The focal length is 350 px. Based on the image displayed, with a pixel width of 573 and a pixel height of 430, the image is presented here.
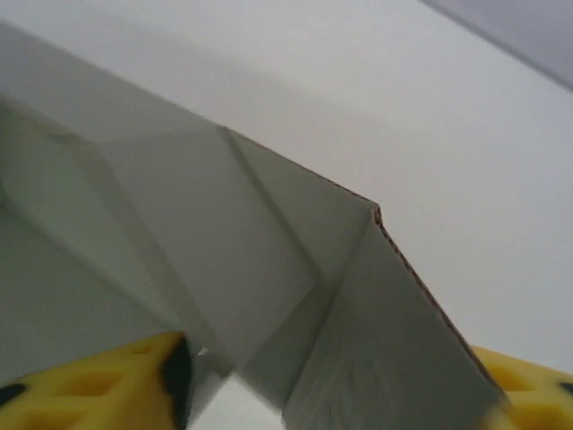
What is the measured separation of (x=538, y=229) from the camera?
0.340 m

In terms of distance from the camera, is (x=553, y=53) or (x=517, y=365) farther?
(x=553, y=53)

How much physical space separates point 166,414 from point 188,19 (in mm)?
307

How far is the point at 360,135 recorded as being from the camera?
0.311 metres

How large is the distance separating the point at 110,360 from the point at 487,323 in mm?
318

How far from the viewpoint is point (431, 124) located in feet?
1.100

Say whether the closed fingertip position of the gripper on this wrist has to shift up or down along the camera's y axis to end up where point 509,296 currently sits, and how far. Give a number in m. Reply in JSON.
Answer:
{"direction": "down", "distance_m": 0.039}

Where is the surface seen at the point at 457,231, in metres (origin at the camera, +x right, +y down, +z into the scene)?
(0.153, 0.015, 0.315)

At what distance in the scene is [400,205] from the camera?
30.6cm

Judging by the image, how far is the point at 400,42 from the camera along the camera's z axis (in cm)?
35.1

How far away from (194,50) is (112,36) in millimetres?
63

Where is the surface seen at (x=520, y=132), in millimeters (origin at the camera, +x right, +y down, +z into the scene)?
(244, -86, 364)

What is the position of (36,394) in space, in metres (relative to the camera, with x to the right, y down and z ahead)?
(-0.045, 0.032, 0.062)

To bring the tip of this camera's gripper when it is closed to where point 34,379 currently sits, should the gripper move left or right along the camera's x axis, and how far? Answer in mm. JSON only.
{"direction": "left", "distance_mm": 50}

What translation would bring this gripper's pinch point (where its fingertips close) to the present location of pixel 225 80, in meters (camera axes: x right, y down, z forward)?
(-0.053, -0.147, 0.196)

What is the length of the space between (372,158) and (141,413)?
0.278 meters

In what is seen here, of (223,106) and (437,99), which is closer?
(223,106)

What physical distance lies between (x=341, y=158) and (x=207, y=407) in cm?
21.5

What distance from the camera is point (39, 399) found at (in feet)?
0.198

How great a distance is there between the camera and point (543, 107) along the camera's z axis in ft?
1.256

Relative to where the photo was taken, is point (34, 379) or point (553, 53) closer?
point (34, 379)

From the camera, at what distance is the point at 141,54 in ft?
0.905

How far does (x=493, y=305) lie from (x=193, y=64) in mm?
331

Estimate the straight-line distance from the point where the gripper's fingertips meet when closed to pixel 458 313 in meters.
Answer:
0.255

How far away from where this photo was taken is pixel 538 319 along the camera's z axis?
1.036 feet

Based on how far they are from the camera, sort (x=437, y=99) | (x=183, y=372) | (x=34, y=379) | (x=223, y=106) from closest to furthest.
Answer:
(x=34, y=379), (x=183, y=372), (x=223, y=106), (x=437, y=99)

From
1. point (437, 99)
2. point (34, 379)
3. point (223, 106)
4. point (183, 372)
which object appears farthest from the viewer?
point (437, 99)
